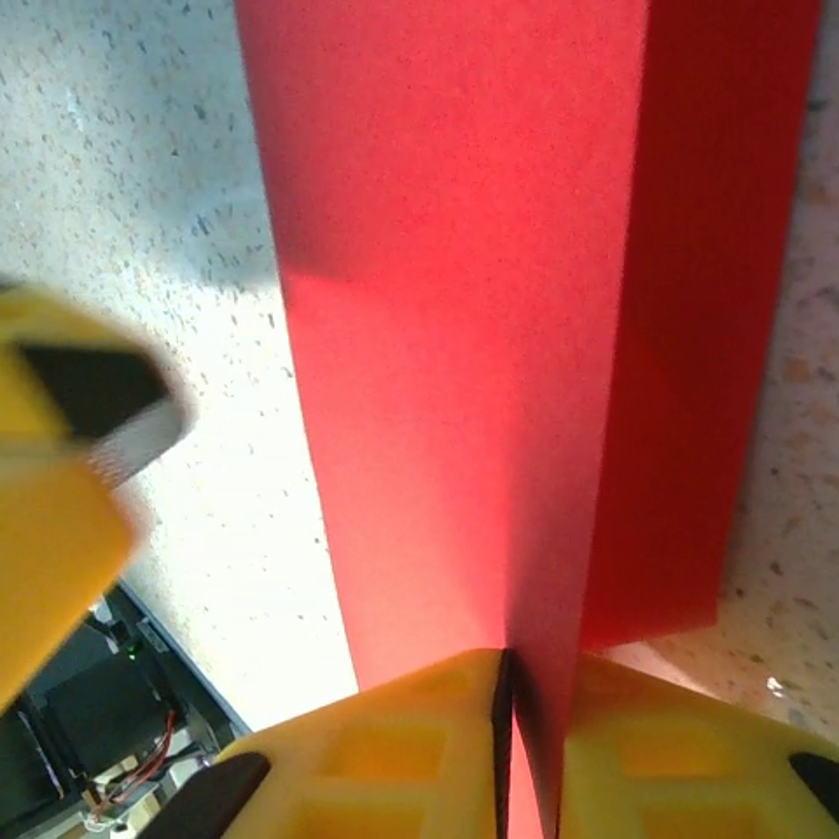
For the arm to point straight at the red sheet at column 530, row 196, its up/down shift in the gripper's own frame is 6.3 centimetres up.
The distance between the lens and the red sheet is 6.3 centimetres.
